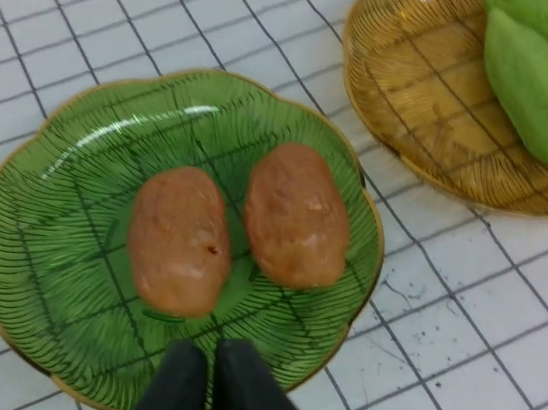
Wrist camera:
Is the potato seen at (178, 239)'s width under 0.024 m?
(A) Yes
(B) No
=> (B)
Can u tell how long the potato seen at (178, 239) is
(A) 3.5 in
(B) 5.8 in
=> (A)
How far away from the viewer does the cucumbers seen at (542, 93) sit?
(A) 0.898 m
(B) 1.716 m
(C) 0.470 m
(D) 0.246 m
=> (C)
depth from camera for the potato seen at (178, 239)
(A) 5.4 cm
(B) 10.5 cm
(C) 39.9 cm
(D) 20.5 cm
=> (C)
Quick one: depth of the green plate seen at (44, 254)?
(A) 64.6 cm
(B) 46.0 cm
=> (B)
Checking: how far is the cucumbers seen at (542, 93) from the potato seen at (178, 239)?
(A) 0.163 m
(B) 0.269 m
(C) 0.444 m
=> (B)
